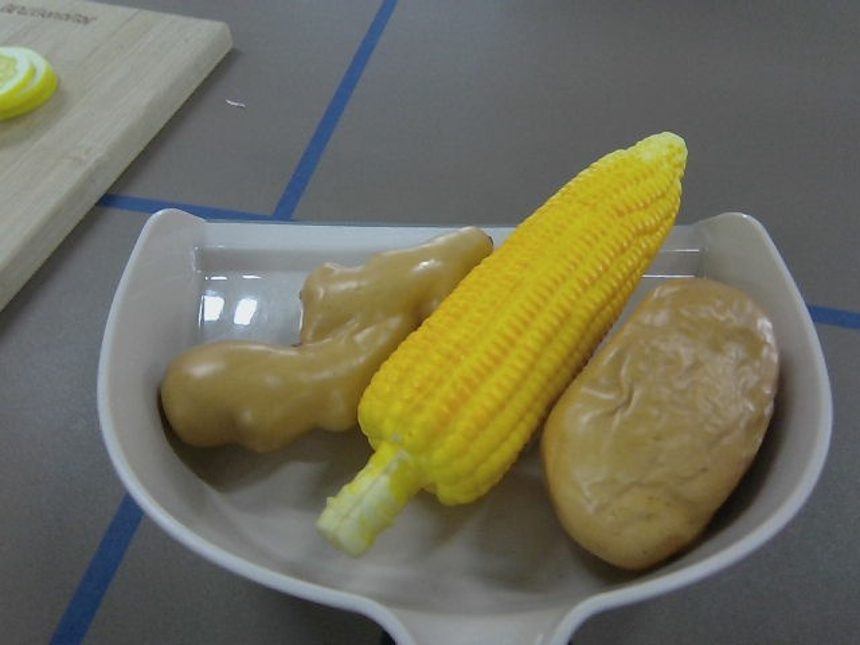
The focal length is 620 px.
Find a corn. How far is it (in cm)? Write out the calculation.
Position in the image: (466, 389)
Endpoints: (450, 296), (563, 386)
Size in the image = sqrt((563 - 450)^2 + (386 - 296)^2) = 144 px
Real size ≈ 4.8 cm
Depth = focal length * real size / size in the image = 620 * 4.8 / 144 = 20.7 cm
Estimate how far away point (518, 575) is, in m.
0.20
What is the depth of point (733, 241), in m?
0.26
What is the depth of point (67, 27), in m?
0.40
